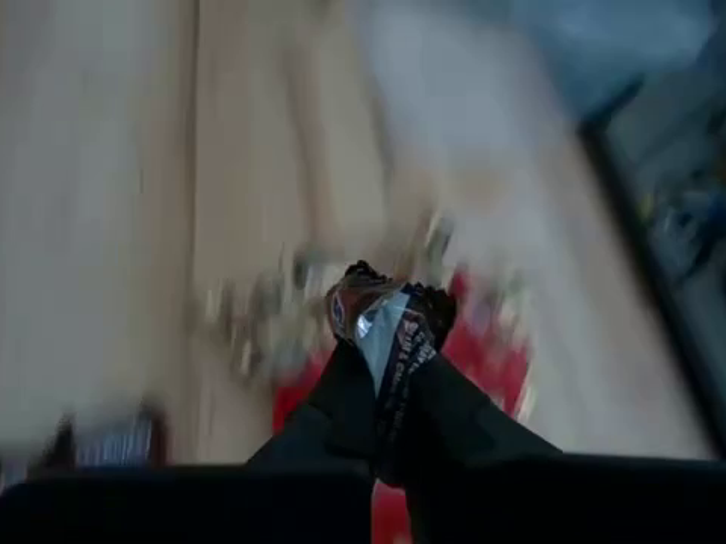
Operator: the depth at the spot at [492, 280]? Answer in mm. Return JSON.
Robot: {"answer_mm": 367}
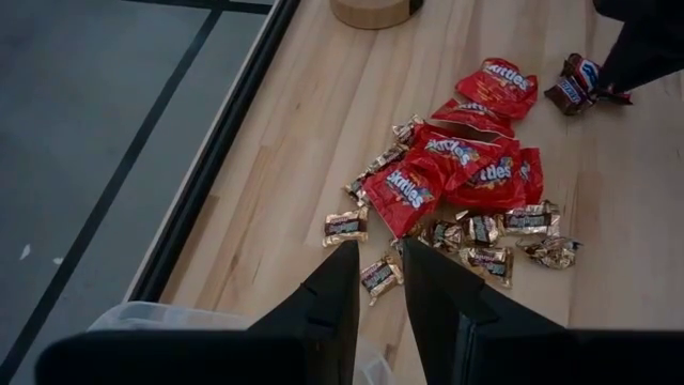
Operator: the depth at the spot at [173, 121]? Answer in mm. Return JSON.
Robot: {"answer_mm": 1580}
